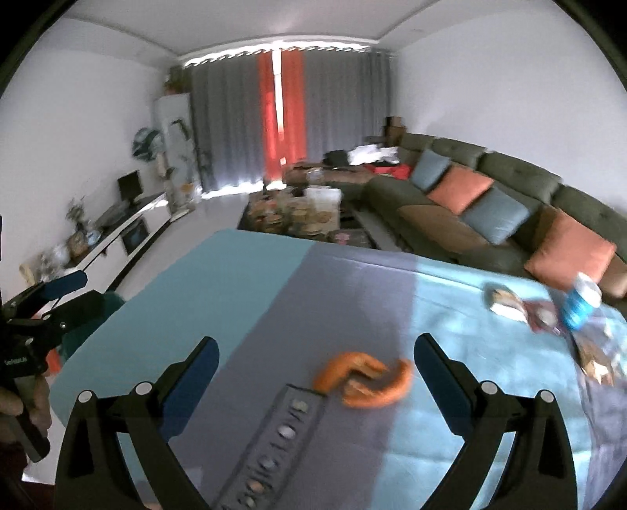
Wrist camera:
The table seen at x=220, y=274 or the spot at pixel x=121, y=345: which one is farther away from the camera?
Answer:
table seen at x=220, y=274
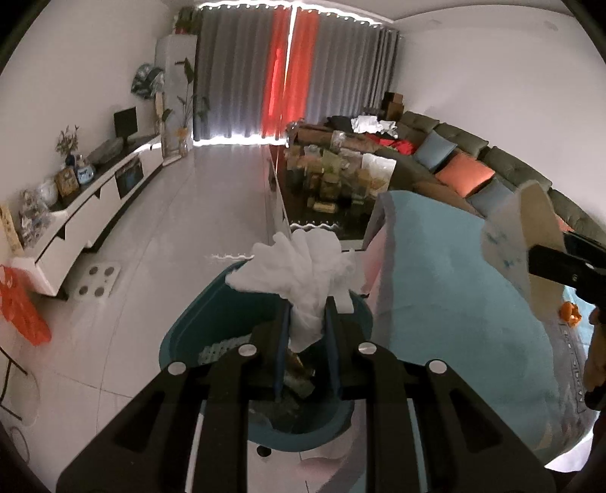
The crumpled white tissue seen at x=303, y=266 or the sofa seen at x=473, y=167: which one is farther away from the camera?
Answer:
sofa
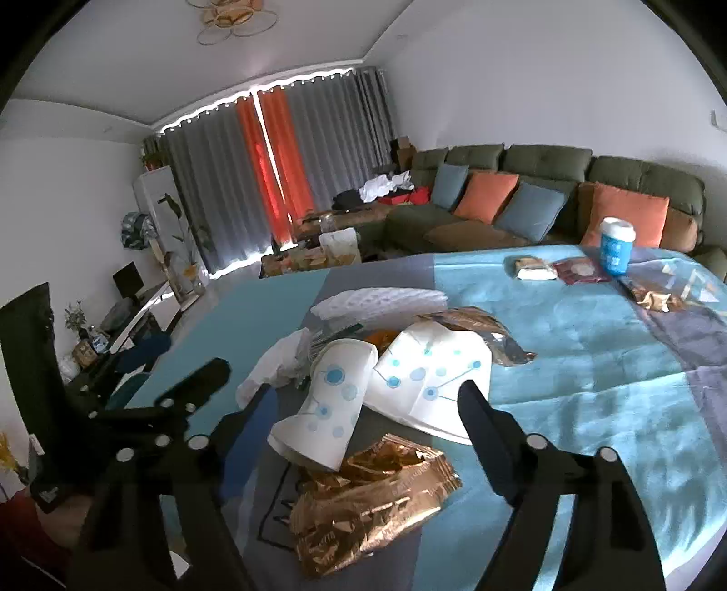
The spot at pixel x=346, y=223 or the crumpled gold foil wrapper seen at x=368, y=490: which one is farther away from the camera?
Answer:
spot at pixel x=346, y=223
